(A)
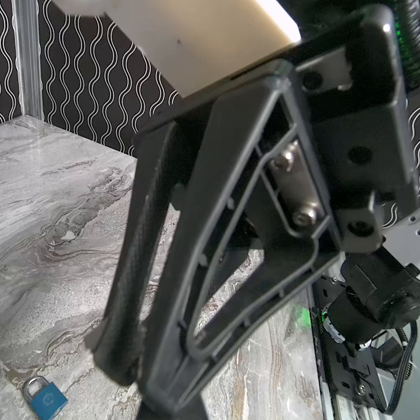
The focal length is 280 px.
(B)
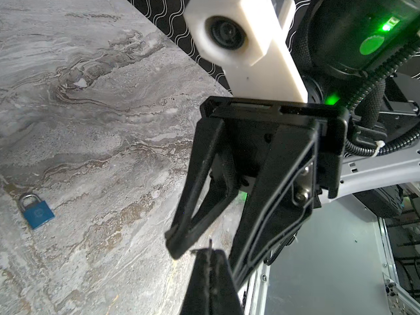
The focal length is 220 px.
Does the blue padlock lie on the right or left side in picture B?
Left.
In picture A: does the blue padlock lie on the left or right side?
Left.
